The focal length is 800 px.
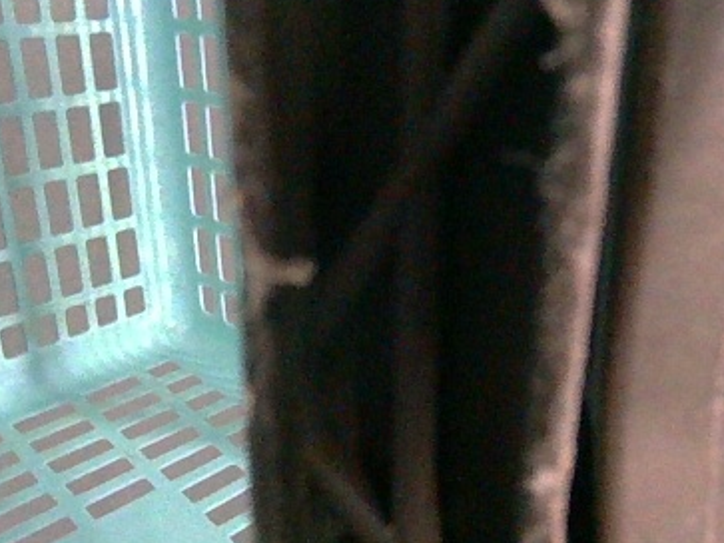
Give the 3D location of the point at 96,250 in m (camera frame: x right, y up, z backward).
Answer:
(-0.109, 0.008, -0.336)

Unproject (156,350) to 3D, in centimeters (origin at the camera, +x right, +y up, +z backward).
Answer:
(-8.9, -3.5, -35.3)

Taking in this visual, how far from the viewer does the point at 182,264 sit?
13.99 inches

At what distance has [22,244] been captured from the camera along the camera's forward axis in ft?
1.032

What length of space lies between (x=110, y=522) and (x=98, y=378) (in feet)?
0.267

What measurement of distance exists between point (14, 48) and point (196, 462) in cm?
16.1

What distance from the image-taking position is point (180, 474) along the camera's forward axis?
28.9 cm

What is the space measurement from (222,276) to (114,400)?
0.067 metres

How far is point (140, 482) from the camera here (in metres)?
0.285

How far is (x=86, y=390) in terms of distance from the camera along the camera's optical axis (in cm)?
33.0

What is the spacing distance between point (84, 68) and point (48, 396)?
13.1 cm

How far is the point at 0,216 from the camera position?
0.306 meters

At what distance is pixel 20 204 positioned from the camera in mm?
309

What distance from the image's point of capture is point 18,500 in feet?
0.915

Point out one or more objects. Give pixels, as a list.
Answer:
- handles (431, 212)
